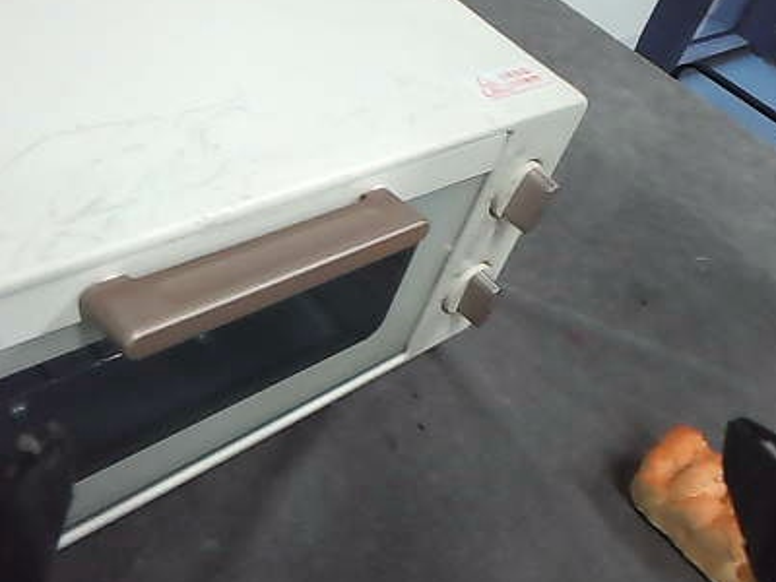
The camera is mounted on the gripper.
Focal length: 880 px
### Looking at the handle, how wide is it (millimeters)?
25 mm.

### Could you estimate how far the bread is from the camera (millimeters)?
490 mm.

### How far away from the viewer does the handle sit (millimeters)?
302 mm.

